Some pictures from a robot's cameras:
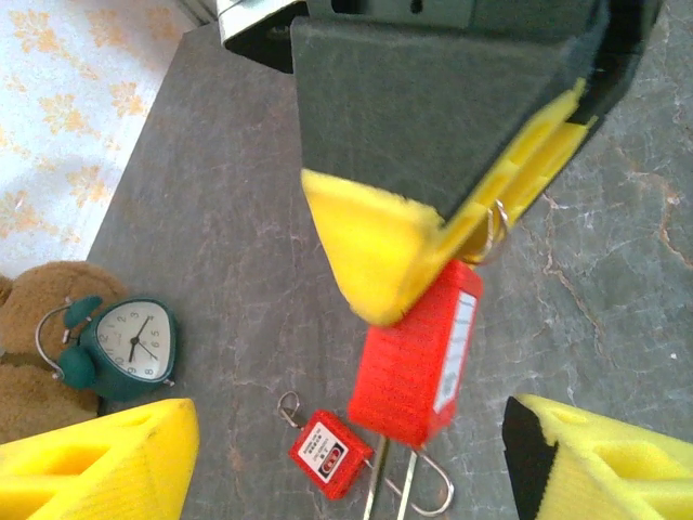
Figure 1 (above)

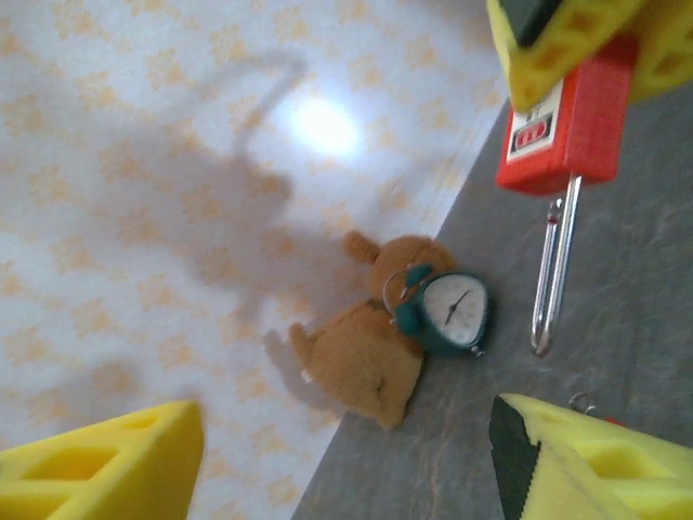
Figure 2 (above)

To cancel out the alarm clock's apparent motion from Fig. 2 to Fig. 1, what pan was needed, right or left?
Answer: left
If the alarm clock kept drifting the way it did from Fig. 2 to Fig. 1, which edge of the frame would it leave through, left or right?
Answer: left
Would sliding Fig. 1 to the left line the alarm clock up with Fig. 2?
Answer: no
